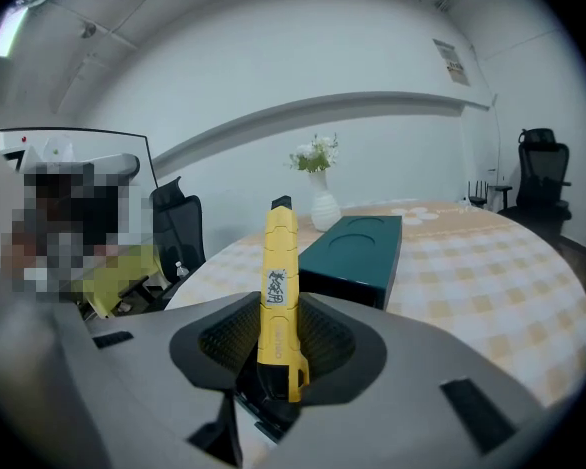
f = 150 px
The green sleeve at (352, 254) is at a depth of 23.3 cm.
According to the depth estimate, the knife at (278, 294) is 10.6 cm from the camera.
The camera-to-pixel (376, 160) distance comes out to 108.4 cm.
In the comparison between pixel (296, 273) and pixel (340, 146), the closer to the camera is pixel (296, 273).
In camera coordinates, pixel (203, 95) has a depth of 75.8 cm.
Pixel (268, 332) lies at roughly 9.9 cm from the camera.
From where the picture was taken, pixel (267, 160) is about 110.1 cm away.
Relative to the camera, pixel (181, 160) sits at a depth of 107.7 cm.
